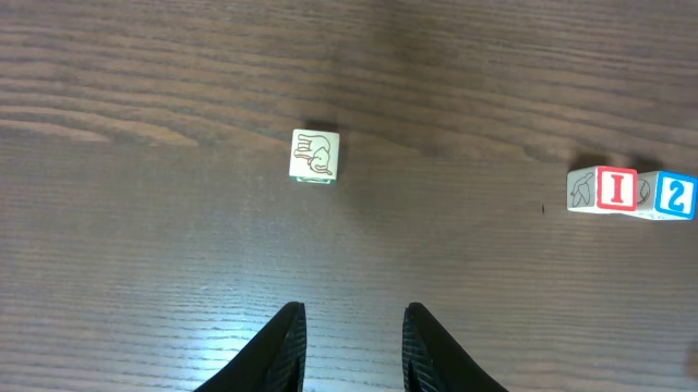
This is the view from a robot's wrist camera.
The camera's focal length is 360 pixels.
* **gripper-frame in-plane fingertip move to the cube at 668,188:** Right 0.217 m and down 0.029 m.
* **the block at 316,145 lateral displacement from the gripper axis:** Left 0.022 m.
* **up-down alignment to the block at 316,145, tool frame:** Up 0.002 m.
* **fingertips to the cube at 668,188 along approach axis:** 0.147 m.
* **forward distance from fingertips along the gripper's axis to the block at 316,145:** 0.146 m.
